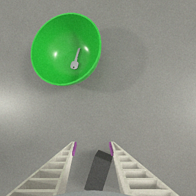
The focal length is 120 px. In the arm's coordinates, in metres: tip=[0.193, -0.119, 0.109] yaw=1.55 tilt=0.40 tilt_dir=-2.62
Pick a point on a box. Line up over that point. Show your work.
Box: pixel (98, 171)
Spot straight below the gripper: (106, 130)
Error right in the picture: about -0.010 m
Error up in the picture: about -0.067 m
Picture right, in the arm's axes = (cos(yaw), sin(yaw)) = (cos(1.55), sin(1.55)) = (0.021, 1.000)
Picture up, in the arm's axes = (-sin(yaw), cos(yaw)) = (-1.000, 0.021)
Move = error right * picture right + error up * picture up = -0.010 * (0.021, 1.000) + (-0.067) * (-1.000, 0.021) = (0.067, -0.011) m
Target = tip + move = (0.193, -0.119) + (0.067, -0.011) = (0.260, -0.130) m
Length of the move = sqrt(0.067^2 + (-0.011)^2) = 0.068 m
Lined up already (within 0.02 m)? 0.068 >= 0.02, so no
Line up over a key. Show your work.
Key: pixel (75, 62)
Spot straight below the gripper: (106, 130)
Error right in the picture: about -0.068 m
Error up in the picture: about 0.154 m
Picture right, in the arm's axes = (cos(yaw), sin(yaw)) = (cos(1.55), sin(1.55)) = (0.021, 1.000)
Picture up, in the arm's axes = (-sin(yaw), cos(yaw)) = (-1.000, 0.021)
Move = error right * picture right + error up * picture up = -0.068 * (0.021, 1.000) + 0.154 * (-1.000, 0.021) = (-0.155, -0.065) m
Target = tip + move = (0.193, -0.119) + (-0.155, -0.065) = (0.038, -0.184) m
Length of the move = sqrt((-0.155)^2 + (-0.065)^2) = 0.168 m
Lined up already (within 0.02 m)? 0.168 >= 0.02, so no
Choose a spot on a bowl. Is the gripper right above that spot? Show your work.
Bowl: pixel (64, 48)
Spot straight below the gripper: (106, 130)
Error right in the picture: about -0.097 m
Error up in the picture: about 0.193 m
Picture right, in the arm's axes = (cos(yaw), sin(yaw)) = (cos(1.55), sin(1.55)) = (0.021, 1.000)
Picture up, in the arm's axes = (-sin(yaw), cos(yaw)) = (-1.000, 0.021)
Move = error right * picture right + error up * picture up = -0.097 * (0.021, 1.000) + 0.193 * (-1.000, 0.021) = (-0.195, -0.093) m
Target = tip + move = (0.193, -0.119) + (-0.195, -0.093) = (-0.002, -0.212) m
Length of the move = sqrt((-0.195)^2 + (-0.093)^2) = 0.216 m
Lined up (within 0.02 m)? 0.216 >= 0.02, so no
